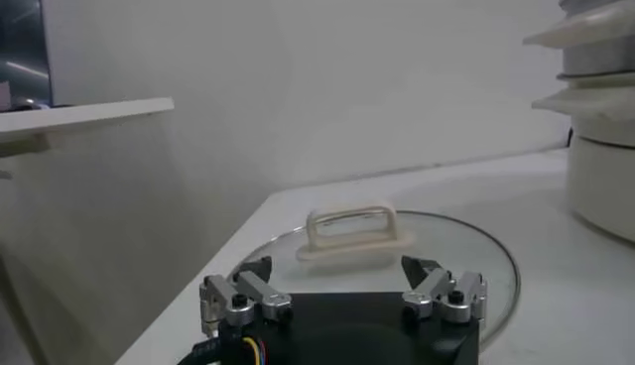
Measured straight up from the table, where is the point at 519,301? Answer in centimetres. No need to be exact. 0 centimetres
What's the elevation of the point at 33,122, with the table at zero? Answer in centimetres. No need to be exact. 20 centimetres
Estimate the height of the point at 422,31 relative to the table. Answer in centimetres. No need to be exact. 26 centimetres
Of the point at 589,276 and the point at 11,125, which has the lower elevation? The point at 589,276
